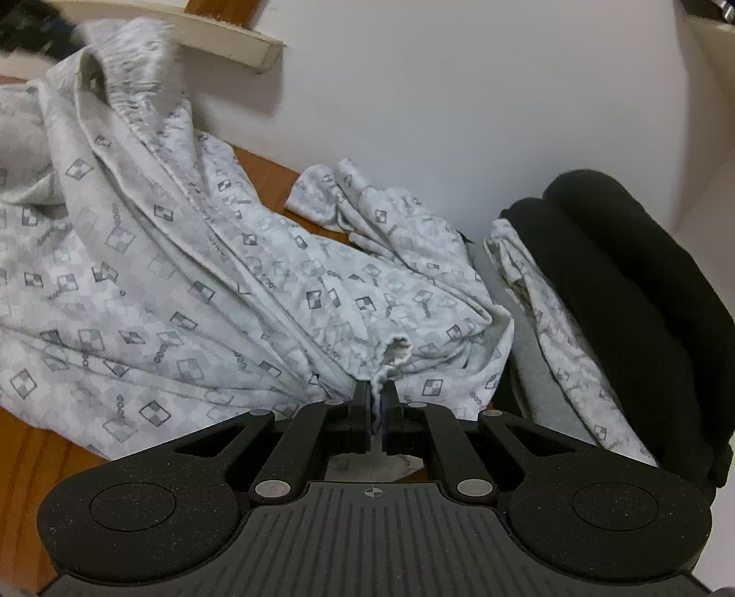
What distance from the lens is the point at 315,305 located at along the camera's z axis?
6.11 inches

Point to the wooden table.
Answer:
(28,441)

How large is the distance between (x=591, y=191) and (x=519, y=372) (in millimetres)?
180

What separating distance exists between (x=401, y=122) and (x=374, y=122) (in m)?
0.03

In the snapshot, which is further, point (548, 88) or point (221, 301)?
point (548, 88)

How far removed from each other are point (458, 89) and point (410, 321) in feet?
0.80

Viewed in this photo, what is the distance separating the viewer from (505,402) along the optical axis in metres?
0.23

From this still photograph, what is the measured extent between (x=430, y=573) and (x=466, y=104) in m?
0.35

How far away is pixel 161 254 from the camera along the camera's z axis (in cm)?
11.3

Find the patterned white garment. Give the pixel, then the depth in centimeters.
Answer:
[193, 276], 12.2 centimeters

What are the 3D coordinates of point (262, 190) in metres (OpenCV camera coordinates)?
(-0.098, -0.100, 0.264)

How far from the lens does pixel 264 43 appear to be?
0.703ft

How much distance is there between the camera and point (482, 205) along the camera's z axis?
354 millimetres

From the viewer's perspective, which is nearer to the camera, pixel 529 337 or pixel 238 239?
pixel 238 239

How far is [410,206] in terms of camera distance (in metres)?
0.29

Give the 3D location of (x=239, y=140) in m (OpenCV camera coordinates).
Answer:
(-0.143, -0.172, 0.299)

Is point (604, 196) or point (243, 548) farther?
point (604, 196)

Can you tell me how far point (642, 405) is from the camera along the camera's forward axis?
0.535 ft

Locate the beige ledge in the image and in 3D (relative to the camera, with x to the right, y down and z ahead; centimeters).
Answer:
(239, 46), at (-12.0, -22.3, 21.3)

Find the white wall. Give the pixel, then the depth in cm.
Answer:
(460,92), 27.6 cm

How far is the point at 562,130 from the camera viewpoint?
0.29 m
